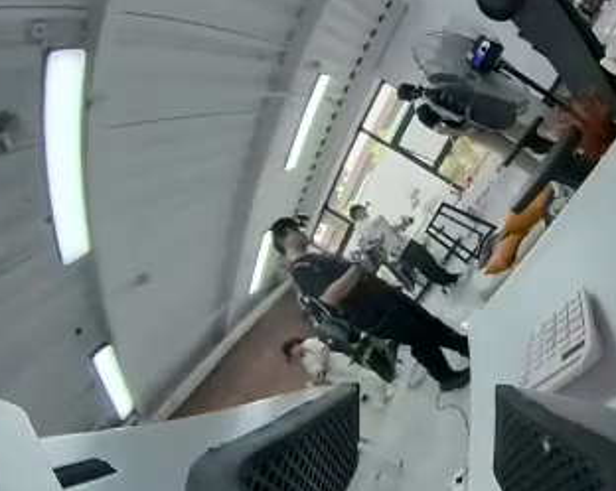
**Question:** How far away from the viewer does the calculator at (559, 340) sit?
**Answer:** 0.2 meters from the camera.

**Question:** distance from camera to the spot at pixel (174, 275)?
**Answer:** 3.6 meters or so.

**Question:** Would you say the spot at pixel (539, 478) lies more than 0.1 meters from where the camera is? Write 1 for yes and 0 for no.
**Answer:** 0

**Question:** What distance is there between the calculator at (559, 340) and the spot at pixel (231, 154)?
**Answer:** Roughly 3.4 meters.

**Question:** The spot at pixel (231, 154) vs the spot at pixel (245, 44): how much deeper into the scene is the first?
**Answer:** 0.8 meters, approximately.

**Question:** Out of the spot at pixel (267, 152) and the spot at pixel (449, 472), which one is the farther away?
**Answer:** The spot at pixel (267, 152) is the farther one.

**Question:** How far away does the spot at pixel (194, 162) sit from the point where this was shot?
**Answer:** 2.9 meters, roughly.

